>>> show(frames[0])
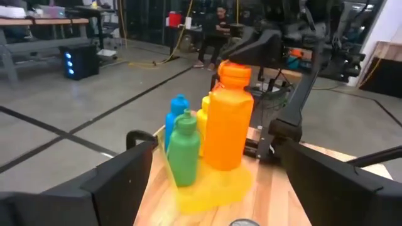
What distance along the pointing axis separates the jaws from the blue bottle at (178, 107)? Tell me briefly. I'd say 403 millimetres.
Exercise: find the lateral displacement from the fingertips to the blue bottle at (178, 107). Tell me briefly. 74 millimetres left to line up with the blue bottle at (178, 107).
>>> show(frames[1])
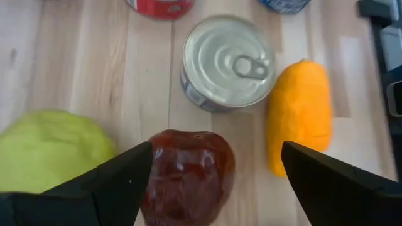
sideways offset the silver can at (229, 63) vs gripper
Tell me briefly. About 13 millimetres right.
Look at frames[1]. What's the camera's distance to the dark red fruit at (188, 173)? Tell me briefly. About 116 millimetres from the camera.
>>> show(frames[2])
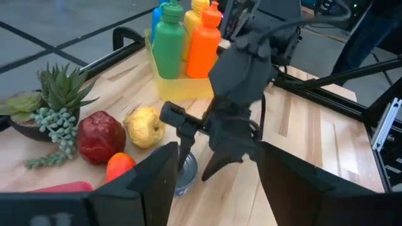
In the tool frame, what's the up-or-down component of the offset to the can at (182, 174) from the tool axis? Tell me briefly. Estimate: 161 millimetres down.
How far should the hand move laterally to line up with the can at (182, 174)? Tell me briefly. Just about 44 millimetres left.
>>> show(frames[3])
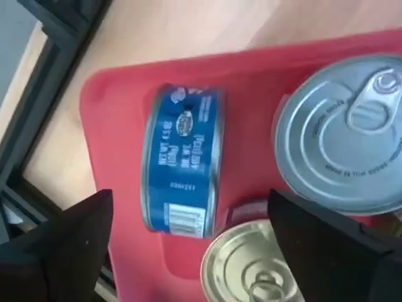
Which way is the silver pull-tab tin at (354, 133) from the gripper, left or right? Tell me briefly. Right, I think.
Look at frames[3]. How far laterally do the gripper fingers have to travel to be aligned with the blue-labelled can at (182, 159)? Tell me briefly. 5 millimetres left, approximately.
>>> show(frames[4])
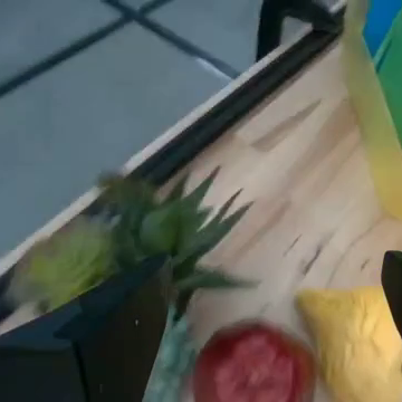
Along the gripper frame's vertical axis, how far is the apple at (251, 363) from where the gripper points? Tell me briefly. Jog 85 millimetres down.
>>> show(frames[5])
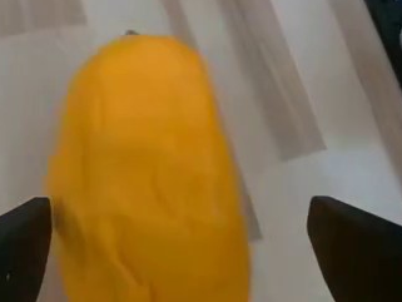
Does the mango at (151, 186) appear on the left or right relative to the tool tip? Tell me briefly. Hmm, left.
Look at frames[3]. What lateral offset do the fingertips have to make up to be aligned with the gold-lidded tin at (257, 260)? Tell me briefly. Just about 44 millimetres right.
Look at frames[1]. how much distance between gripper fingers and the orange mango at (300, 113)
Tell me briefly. 106 millimetres in a straight line.
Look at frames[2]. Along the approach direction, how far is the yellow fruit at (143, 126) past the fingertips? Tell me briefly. Looks like 229 millimetres.
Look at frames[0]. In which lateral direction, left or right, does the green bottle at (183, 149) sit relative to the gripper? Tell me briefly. Left, that's it.
